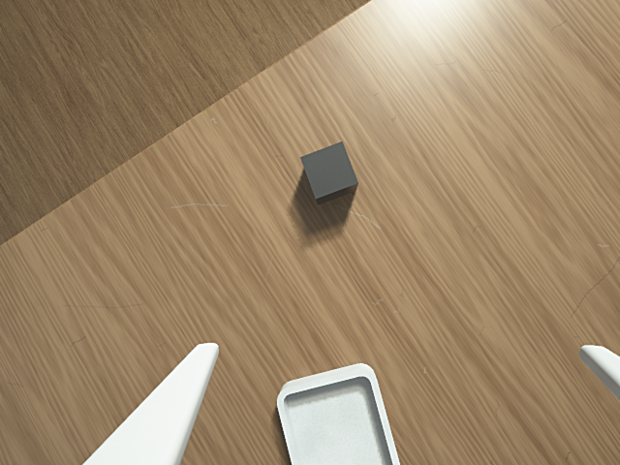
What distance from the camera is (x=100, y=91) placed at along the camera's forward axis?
49.22 inches

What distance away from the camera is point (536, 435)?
22.5cm

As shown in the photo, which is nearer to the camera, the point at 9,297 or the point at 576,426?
the point at 576,426

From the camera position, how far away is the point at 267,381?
0.237m

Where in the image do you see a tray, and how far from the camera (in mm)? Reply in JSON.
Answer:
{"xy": [336, 418], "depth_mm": 230}

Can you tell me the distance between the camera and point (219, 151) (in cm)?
24.8

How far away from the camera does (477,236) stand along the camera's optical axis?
0.769 ft

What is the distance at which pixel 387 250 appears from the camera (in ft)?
0.779

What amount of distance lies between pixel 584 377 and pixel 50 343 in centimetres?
31.2

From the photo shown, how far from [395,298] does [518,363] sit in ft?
0.252

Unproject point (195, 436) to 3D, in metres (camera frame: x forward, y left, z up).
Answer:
(0.238, 0.067, -0.120)

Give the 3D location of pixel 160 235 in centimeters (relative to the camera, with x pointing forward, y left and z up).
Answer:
(24.7, 9.1, -0.2)

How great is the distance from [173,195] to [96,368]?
4.51 inches

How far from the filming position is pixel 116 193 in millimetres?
251

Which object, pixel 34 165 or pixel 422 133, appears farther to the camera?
pixel 34 165

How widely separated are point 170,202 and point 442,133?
169 mm

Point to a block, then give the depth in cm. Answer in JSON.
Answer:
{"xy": [329, 172], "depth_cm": 21.8}

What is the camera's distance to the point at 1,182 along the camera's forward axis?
4.107ft

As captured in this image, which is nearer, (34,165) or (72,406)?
(72,406)
